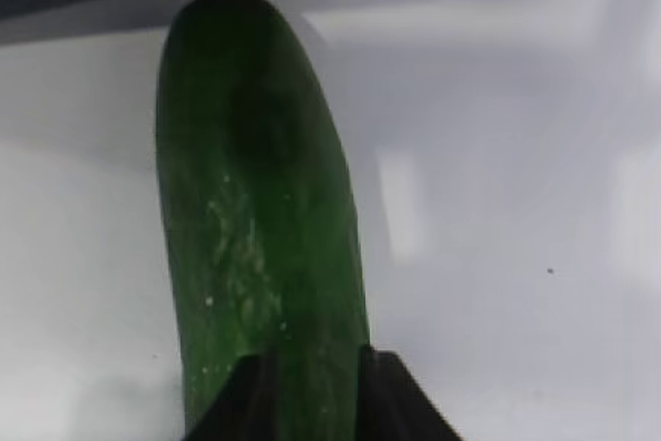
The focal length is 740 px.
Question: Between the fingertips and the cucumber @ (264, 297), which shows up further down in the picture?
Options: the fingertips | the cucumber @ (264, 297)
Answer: the fingertips

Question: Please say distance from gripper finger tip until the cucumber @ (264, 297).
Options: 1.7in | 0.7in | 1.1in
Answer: 0.7in

